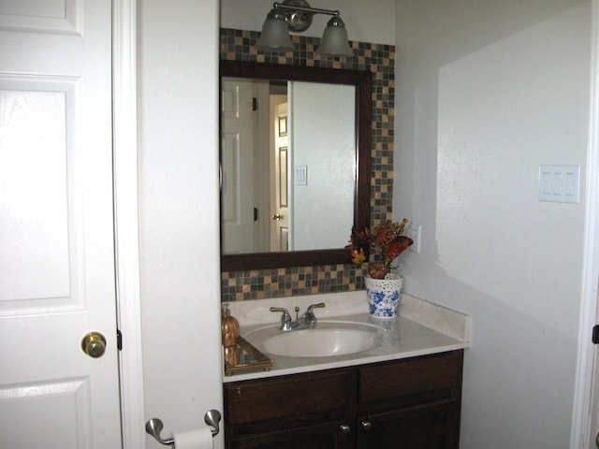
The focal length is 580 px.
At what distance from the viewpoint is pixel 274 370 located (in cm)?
184

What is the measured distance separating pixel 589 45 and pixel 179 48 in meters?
1.13

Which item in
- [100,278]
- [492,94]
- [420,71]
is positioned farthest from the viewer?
[420,71]

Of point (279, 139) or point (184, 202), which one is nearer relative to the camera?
point (184, 202)

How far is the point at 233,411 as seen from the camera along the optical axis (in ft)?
5.90

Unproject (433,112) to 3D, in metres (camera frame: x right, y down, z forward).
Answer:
(0.53, -0.44, 2.26)

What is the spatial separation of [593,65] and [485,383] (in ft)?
3.66

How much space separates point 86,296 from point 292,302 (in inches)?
38.9

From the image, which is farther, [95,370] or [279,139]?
[279,139]

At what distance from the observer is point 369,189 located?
248 cm

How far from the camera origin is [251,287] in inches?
91.1

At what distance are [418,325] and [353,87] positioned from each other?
3.36ft

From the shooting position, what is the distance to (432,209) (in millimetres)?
2283

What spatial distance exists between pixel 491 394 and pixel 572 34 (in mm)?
1198

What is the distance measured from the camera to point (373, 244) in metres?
2.42

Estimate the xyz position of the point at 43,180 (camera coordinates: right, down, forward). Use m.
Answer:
(-0.67, -0.12, 1.51)

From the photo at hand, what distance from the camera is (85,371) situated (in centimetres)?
157

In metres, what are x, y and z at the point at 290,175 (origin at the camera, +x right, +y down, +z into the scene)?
(-0.04, -0.20, 2.33)

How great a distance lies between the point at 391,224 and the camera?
2436 mm

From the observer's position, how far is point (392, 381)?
201cm

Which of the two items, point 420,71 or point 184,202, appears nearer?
point 184,202

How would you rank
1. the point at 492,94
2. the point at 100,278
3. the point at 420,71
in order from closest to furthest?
1. the point at 100,278
2. the point at 492,94
3. the point at 420,71

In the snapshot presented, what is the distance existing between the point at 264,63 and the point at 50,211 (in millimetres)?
1101
